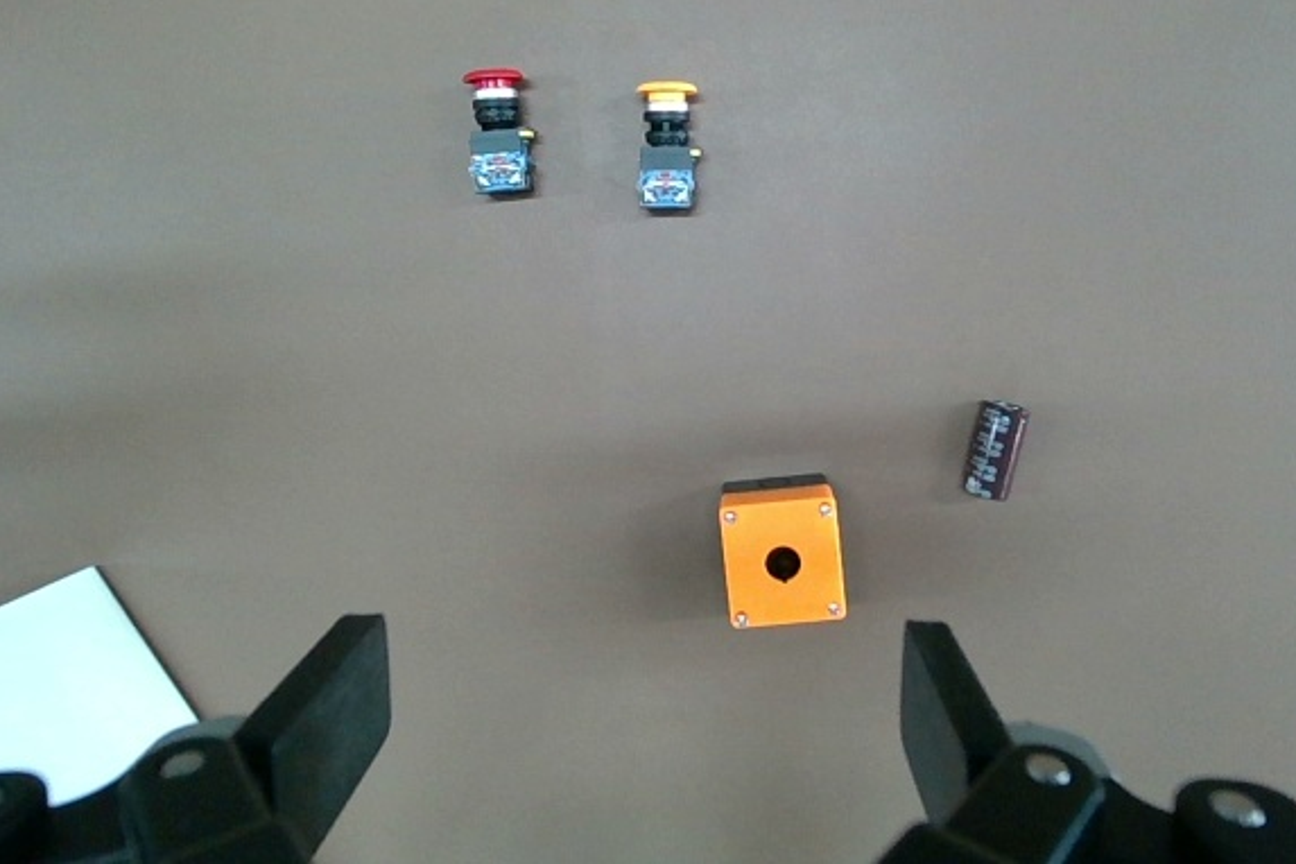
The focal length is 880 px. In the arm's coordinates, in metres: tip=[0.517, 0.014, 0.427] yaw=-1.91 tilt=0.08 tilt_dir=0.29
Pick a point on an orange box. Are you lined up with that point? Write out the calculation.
Orange box: pixel (779, 523)
Where the gripper would land: (721, 382)
Gap right in the image ≈ 0.036 m
Gap up in the image ≈ -0.082 m
Image right, in the arm's axes = (cos(yaw), sin(yaw)) = (cos(-1.91), sin(-1.91)) = (-0.333, -0.943)
Image up, in the arm's axes = (-sin(yaw), cos(yaw)) = (0.943, -0.333)
Move = gap right × image right + gap up × image up = 0.036 × (-0.333, -0.943) + (-0.082) × (0.943, -0.333) = (-0.089, -0.007) m
Target = tip + move = (0.517, 0.014) + (-0.089, -0.007) = (0.428, 0.007) m
Length of the move = √((-0.089)² + (-0.007)²) = 0.089 m
Lined up (within 0.02 m)? 0.089 ≥ 0.02, so no
